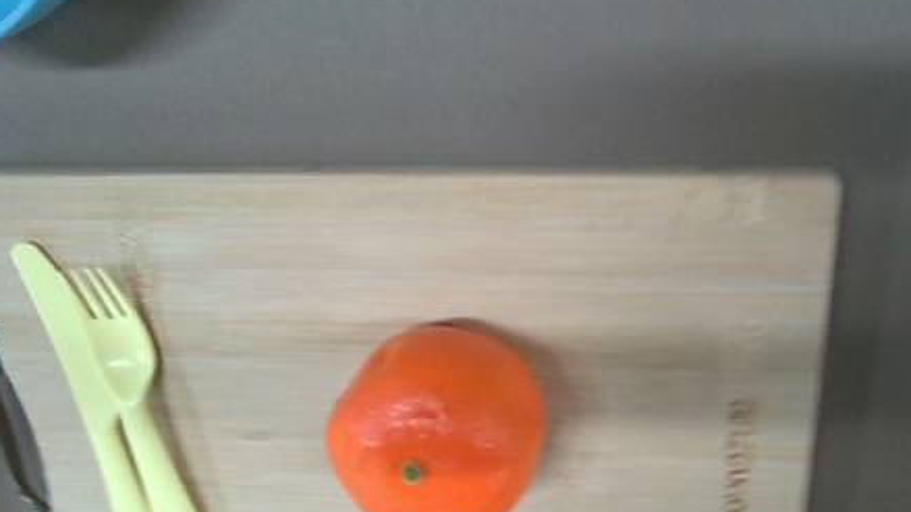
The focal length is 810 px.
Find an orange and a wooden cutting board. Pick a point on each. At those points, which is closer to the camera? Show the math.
Orange: at (434, 434), depth ~ 26.0 cm
Wooden cutting board: at (660, 295), depth ~ 29.2 cm
Depths: 26.0 < 29.2
Closer: orange
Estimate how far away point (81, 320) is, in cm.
31.3
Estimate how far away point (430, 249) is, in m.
0.29
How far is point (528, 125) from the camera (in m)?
0.29
